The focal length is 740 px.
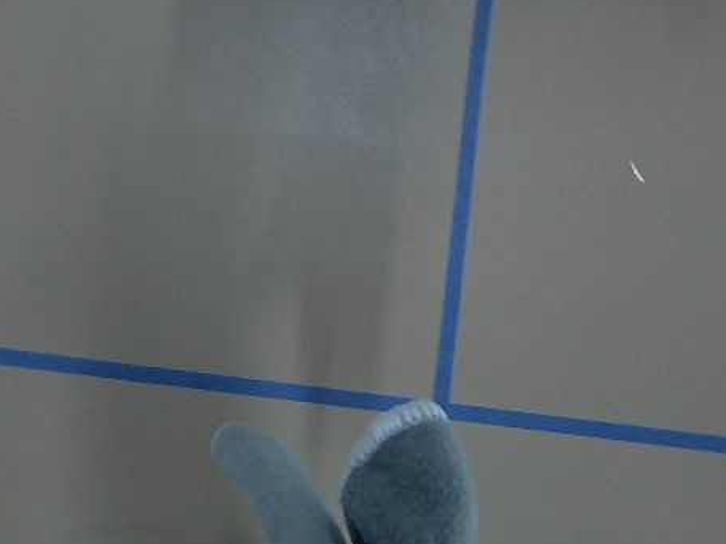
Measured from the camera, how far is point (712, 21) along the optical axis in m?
0.491

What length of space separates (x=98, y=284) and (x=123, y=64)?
0.456 feet

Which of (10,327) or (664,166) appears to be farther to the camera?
(664,166)

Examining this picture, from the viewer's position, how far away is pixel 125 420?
0.435 metres

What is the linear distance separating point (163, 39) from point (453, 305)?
0.247m

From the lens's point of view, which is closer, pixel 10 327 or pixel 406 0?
pixel 10 327

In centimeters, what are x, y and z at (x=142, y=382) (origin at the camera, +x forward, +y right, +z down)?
(43.9, -13.3, 6.7)

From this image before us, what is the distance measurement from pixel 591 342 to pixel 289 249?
19.4cm

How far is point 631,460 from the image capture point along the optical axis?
1.493ft

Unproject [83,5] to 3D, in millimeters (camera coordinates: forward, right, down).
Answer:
(463, -176, -168)

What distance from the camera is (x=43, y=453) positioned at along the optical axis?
430mm

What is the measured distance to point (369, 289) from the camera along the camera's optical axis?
45.5cm

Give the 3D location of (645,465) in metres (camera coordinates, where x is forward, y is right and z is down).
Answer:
(0.455, 0.172, 0.118)

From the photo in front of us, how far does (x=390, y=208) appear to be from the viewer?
0.462 m

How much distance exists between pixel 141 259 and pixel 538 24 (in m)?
0.291

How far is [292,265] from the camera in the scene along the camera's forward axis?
1.487 feet

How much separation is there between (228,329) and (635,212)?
264mm

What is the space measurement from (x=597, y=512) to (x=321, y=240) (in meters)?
0.236

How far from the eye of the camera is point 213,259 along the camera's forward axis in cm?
45.0

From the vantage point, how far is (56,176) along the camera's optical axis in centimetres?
44.9

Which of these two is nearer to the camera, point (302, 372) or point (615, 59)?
point (302, 372)
